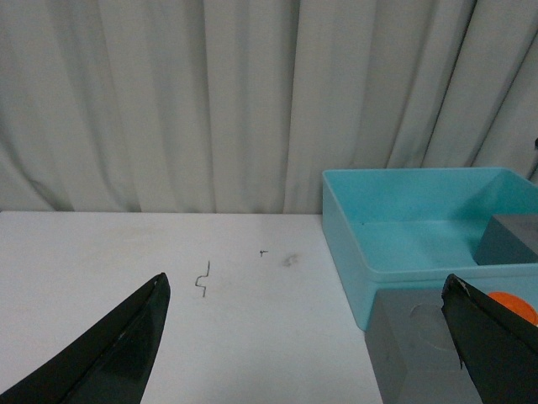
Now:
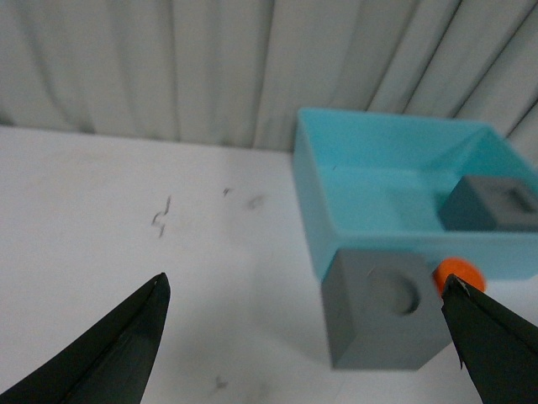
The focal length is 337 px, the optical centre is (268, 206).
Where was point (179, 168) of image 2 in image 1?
[217, 235]
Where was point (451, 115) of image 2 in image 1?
[468, 164]
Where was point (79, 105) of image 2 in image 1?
[128, 187]
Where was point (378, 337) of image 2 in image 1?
[431, 373]
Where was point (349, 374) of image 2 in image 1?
out of view
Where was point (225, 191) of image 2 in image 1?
[261, 252]
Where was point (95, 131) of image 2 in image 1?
[141, 210]
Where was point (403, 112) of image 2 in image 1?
[420, 166]
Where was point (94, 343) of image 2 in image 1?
on the gripper
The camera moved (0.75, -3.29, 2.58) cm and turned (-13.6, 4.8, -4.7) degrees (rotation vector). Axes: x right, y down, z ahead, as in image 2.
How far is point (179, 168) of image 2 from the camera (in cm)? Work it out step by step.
In image 1: (217, 235)
Lens distortion: small
With the camera's turn undone = (217, 235) rotated by (13.6, -4.8, 4.7) degrees = (188, 149)
Shift in y = 149 − 168 = -19 px
Pixels from centre = 149 − 206 = -57 px
Depth = (focal length × move down − pixels from centre × move ahead) ÷ shift = (337 × (-3.29) − (-57) × 2.58) ÷ (-19) = (-1108.73 − (-147.06)) ÷ (-19) = -961.67 ÷ (-19) = 50.6 cm
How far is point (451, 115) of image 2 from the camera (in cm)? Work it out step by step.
In image 1: (468, 164)
Lens distortion: small
With the camera's turn undone = (468, 164) rotated by (13.6, -4.8, 4.7) degrees = (447, 99)
Shift in y = 99 − 115 = -16 px
Pixels from centre = 99 − 206 = -107 px
Depth = (focal length × move down − pixels from centre × move ahead) ÷ shift = (337 × (-3.29) − (-107) × 2.58) ÷ (-16) = (-1108.73 − (-276.06)) ÷ (-16) = -832.67 ÷ (-16) = 52.0 cm
